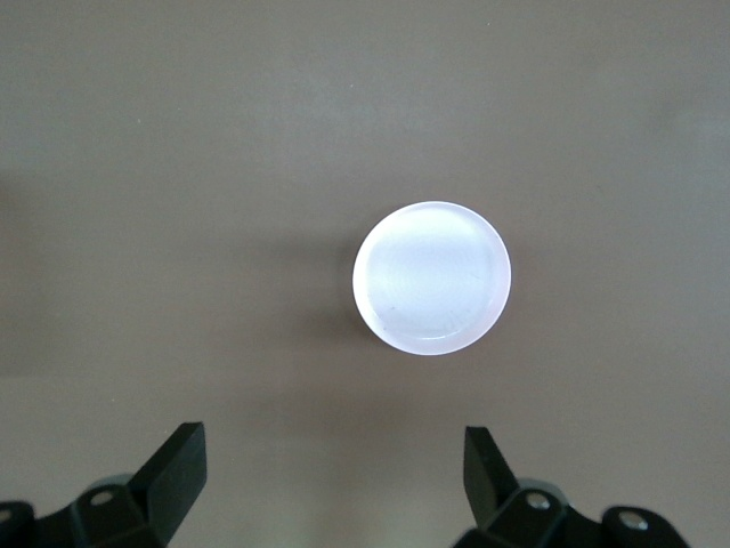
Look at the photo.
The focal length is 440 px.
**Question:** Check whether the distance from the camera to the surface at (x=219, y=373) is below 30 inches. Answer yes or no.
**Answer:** yes

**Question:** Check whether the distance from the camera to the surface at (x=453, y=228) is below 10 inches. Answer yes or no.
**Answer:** no

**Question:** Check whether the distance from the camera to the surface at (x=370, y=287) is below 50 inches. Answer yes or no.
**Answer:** yes

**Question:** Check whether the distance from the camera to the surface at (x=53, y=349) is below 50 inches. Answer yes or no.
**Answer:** yes

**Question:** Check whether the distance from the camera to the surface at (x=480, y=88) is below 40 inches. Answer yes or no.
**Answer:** yes

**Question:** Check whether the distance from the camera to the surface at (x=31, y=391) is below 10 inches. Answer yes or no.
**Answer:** no

